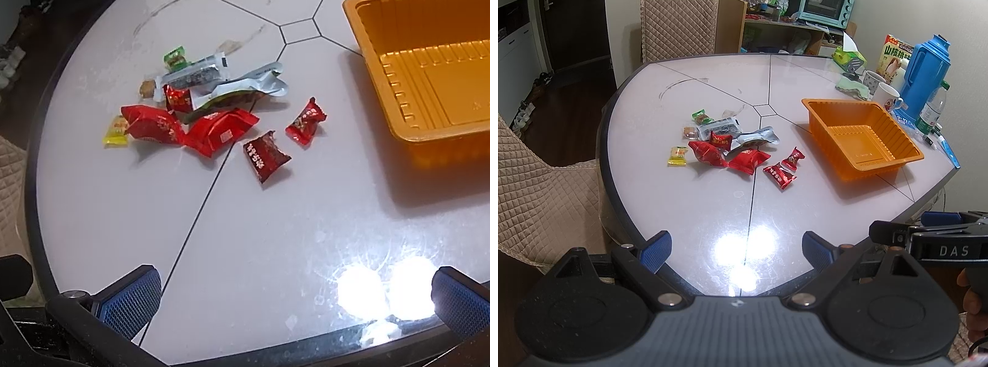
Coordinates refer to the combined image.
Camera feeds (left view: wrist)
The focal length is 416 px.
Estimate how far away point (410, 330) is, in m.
0.27
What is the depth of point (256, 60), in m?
0.48
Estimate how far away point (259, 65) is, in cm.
47.6
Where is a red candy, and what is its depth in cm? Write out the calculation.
Position in the image: (306, 121)
Edge pixels: (294, 141), (321, 109)
Apparent size = √((321 − 294)² + (141 − 109)²) = 42 px
Actual size ≈ 4.0 cm
Depth = focal length × actual size / apparent size = 416 × 4.0 / 42 = 39.6 cm
